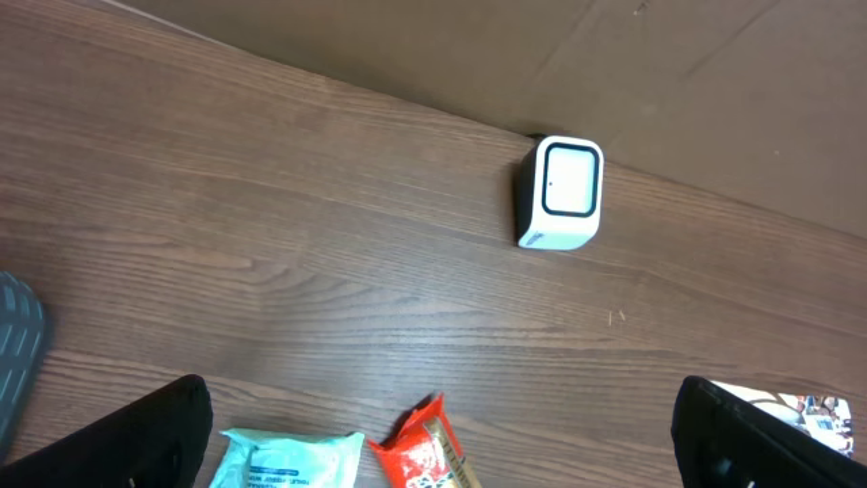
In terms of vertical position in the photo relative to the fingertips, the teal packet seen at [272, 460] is further down.
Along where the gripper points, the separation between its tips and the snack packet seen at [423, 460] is 24.1 cm.
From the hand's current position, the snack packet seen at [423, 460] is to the left.
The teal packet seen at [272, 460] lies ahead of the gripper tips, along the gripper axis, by 20.4 cm.
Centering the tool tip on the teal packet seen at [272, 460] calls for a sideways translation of 15.1 cm left.
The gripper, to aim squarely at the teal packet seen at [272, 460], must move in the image down.
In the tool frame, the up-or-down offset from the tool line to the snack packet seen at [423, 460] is 32.9 cm down.
